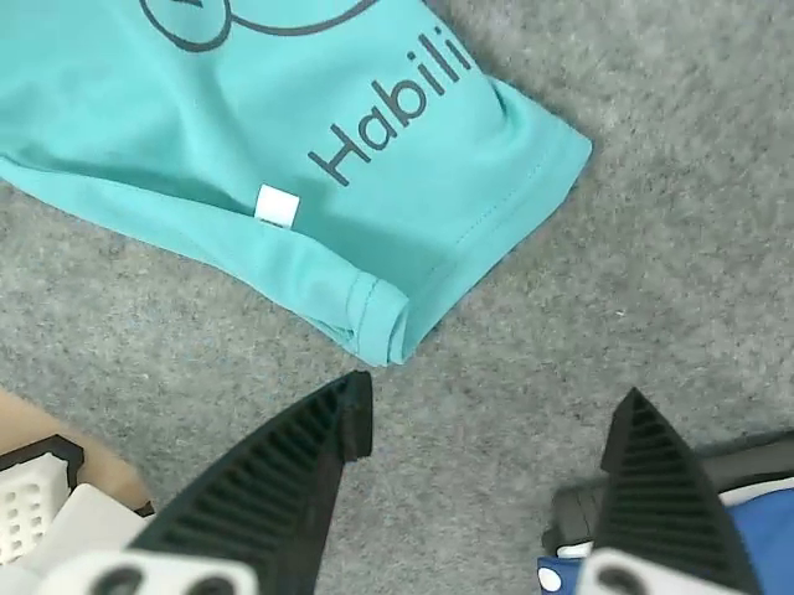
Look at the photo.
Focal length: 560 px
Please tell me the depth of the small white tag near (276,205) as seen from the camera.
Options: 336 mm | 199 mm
199 mm

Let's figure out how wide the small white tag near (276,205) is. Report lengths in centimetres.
1.4 cm

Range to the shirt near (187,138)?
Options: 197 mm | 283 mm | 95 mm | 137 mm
197 mm

